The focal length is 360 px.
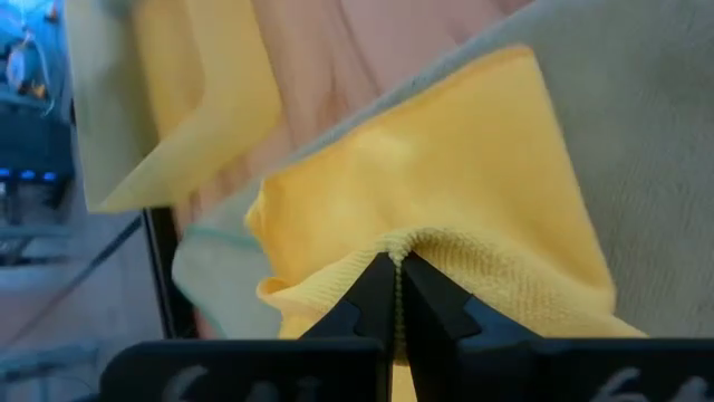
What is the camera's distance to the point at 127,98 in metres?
0.36

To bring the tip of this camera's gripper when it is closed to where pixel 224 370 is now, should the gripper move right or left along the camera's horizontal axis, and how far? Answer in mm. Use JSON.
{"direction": "left", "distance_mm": 24}

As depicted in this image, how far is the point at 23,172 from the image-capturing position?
99.87 inches

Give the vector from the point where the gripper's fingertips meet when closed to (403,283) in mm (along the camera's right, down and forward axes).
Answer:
(0, 0, -20)

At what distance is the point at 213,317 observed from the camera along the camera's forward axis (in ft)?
0.98

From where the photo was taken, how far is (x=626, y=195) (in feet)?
0.47

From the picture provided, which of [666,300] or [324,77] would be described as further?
[324,77]

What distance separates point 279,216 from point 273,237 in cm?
1.4

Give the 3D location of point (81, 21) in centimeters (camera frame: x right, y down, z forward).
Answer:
(-29.0, -19.1, 37.2)

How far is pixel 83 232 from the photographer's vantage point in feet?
8.59

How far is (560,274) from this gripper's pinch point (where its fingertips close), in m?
0.07

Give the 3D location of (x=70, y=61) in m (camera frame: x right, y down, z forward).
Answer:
(-0.281, -0.139, 0.347)

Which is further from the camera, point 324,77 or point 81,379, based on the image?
point 81,379

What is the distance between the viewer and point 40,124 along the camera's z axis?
271.2cm

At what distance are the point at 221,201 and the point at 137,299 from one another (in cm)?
229.4

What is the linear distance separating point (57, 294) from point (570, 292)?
3.75 meters

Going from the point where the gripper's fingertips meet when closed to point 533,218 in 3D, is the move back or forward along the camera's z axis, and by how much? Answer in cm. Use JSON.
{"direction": "forward", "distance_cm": 3.9}

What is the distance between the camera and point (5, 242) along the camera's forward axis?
2623mm

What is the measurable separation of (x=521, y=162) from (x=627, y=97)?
4.7 cm

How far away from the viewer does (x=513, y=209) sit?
153 millimetres

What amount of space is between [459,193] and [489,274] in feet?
0.20

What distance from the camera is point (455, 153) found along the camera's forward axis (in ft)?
0.56

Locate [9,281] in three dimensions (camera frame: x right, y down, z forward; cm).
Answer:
(-329.1, 72.0, 335.8)

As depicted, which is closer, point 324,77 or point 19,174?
point 324,77

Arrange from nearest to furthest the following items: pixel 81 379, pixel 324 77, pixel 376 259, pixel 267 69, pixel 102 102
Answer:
pixel 376 259 < pixel 324 77 < pixel 267 69 < pixel 102 102 < pixel 81 379

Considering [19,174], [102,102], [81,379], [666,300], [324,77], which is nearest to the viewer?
[666,300]

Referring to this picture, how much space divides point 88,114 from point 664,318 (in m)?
0.44
